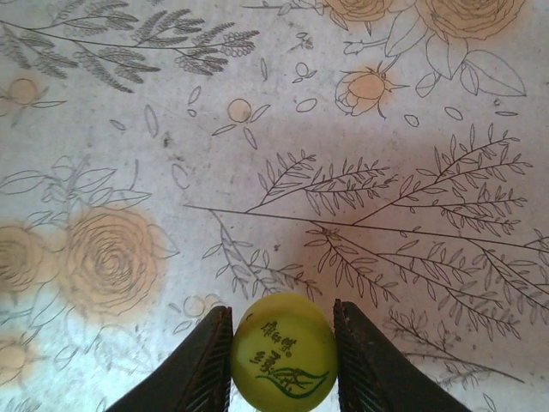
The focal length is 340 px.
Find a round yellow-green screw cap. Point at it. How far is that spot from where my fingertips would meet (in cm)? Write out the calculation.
Where the fingertips would meet: pixel (282, 321), depth ≈ 9.6 cm
Round yellow-green screw cap: pixel (283, 351), depth ≈ 8.6 cm
Forward = object depth - fingertip depth = 8.6 - 9.6 = -1.0 cm
Right of the fingertips ≈ 0.0 cm
Down from the fingertips ≈ 0.4 cm
Straight-line distance = sqrt(forward^2 + right^2 + down^2) = sqrt((-1.0)^2 + 0.0^2 + 0.4^2) = 1.1 cm
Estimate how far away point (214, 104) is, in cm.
12.8
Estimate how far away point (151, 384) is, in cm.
5.5
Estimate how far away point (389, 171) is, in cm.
12.3
